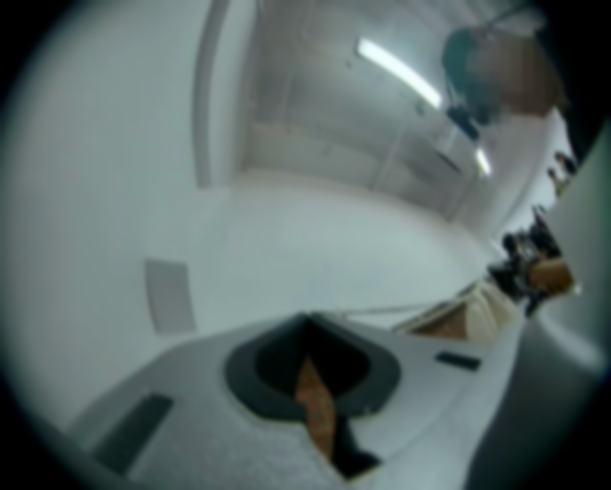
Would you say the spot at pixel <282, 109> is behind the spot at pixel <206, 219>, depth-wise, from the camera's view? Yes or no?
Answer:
Yes
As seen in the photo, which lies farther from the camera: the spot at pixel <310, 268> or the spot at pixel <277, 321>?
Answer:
The spot at pixel <310, 268>
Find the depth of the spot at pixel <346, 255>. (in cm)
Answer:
Roughly 80.5 cm
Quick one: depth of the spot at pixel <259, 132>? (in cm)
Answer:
Roughly 122.4 cm
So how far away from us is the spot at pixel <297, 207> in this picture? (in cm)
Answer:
Roughly 104.8 cm
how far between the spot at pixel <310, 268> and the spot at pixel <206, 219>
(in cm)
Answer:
Roughly 49.6 cm
